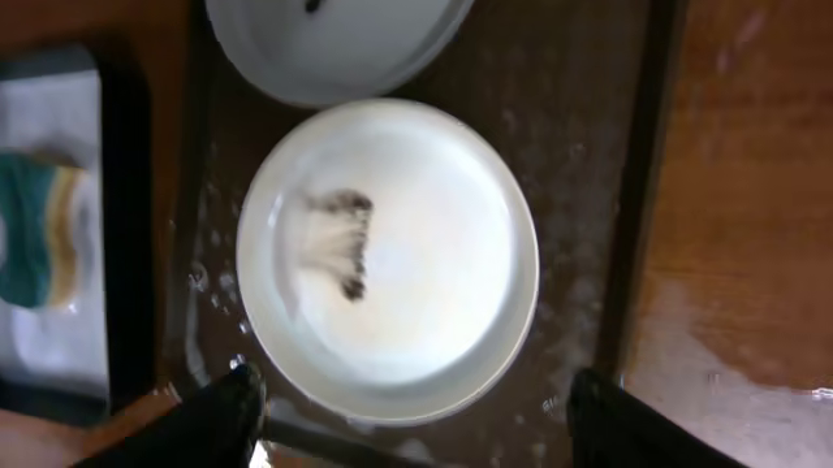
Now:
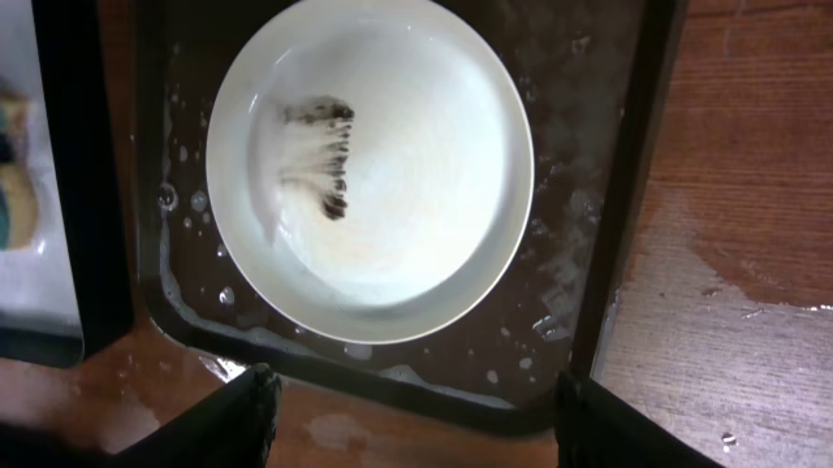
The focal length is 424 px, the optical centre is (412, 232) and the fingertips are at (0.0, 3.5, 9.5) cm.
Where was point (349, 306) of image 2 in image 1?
[365, 383]
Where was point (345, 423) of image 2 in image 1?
out of view
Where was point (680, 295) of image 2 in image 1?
[684, 379]
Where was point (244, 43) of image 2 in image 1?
[275, 142]
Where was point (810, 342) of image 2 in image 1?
[814, 426]
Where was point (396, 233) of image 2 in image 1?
[411, 314]
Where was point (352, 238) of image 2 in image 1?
[369, 319]
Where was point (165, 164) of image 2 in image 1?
[198, 245]
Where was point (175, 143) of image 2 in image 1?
[208, 227]
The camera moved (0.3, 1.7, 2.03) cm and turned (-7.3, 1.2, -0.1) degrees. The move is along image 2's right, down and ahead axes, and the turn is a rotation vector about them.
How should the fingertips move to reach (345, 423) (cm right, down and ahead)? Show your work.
Match in image 1: out of view, so can't triangulate
Depth by eye ~ 27.8 cm
Right of the camera = (x - centre x) * depth / focal length = (345 - 412) * 27.8 / 424 = -4.4 cm
Down from the camera = (y - centre y) * depth / focal length = (423 - 232) * 27.8 / 424 = 12.5 cm
Offset = (right, down, depth) - fingertips = (-4.4, 12.5, 27.8) - (0.0, 3.5, 9.5) = (-4.4, 9.0, 18.3) cm
If I closed now, would that point be between the fingertips? no
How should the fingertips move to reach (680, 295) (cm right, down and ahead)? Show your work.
Match in image 1: (684, 379)
Lens distortion: small
With the camera's turn undone = (684, 379) rotated by (7.3, -1.2, 0.1) degrees = (662, 320)
Shift in y = 320 - 295 = 25 px
Pixels from centre = 320 - 232 = 88 px
Depth = (focal length * move down - pixels from centre * move ahead) / shift = (424 * 1.7 - 88 * 2.03) / 25 = (720.8 - 178.64) / 25 = 542.16 / 25 = 21.7 cm
Right of the camera = (x - centre x) * depth / focal length = (680 - 412) * 21.7 / 424 = 13.7 cm
Down from the camera = (y - centre y) * depth / focal length = (295 - 232) * 21.7 / 424 = 3.2 cm
Offset = (right, down, depth) - fingertips = (13.7, 3.2, 21.7) - (0.0, 3.5, 9.5) = (13.7, -0.3, 12.2) cm
If I closed now, would that point be between the fingertips? no
